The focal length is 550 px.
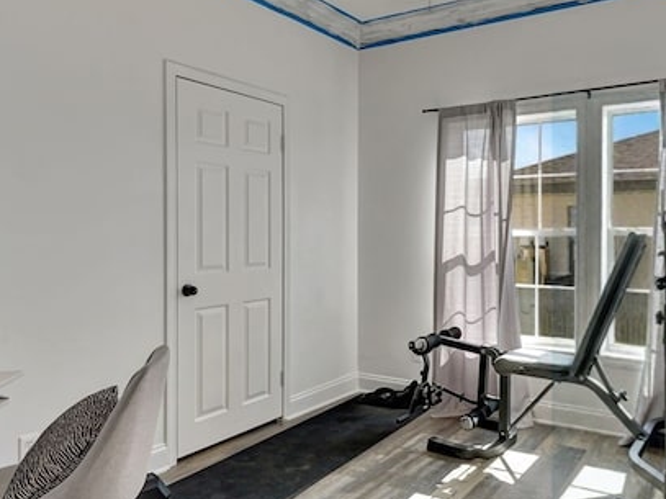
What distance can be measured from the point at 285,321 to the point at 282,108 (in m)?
1.42

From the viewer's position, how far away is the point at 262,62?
11.6 ft

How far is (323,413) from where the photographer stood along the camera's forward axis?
13.0ft

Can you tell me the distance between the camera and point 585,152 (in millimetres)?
3345

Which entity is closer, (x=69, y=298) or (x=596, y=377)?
(x=69, y=298)

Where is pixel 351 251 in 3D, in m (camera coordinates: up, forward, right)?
(-0.01, 4.34, 0.15)

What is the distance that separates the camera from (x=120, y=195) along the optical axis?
2.80m

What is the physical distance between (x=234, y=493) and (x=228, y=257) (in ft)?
4.18

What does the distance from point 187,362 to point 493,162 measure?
7.38 ft

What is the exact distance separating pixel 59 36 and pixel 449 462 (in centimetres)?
287

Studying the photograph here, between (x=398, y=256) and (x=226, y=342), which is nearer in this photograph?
(x=226, y=342)

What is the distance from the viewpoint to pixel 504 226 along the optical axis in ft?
11.7

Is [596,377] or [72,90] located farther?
[596,377]

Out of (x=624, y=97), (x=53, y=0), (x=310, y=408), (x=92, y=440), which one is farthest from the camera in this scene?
(x=310, y=408)

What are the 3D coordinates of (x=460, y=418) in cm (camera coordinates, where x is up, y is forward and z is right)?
(-112, 371, 86)

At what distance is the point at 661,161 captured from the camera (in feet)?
9.95

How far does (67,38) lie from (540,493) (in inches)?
121

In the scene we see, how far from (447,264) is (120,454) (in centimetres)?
271

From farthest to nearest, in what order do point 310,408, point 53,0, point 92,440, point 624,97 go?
point 310,408, point 624,97, point 53,0, point 92,440

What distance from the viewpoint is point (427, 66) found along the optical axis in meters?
3.98

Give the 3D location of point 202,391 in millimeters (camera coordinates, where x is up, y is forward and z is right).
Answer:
(-798, 3264, -730)

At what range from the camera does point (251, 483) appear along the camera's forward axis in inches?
114

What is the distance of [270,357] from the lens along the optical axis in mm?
3685
